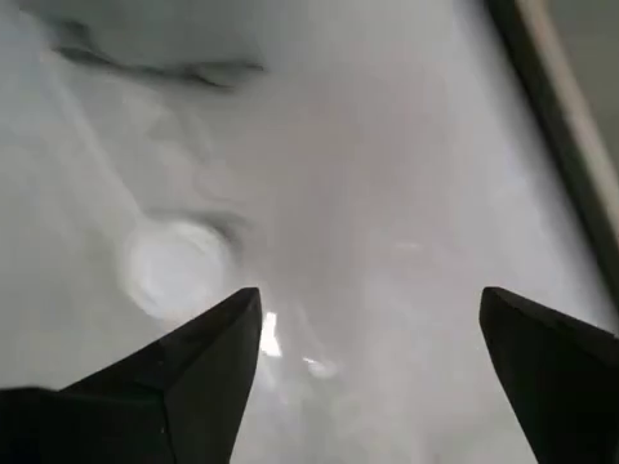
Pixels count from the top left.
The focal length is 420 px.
depth reading for pixel <72, 191>: 0.282m.
depth reading for pixel <414, 206>: 0.300m.
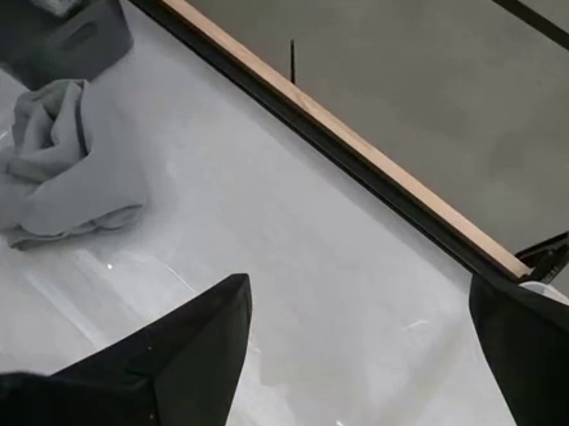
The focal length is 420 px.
depth reading for pixel <396, 327>: 0.387m.
depth reading for pixel <68, 318>: 0.406m.
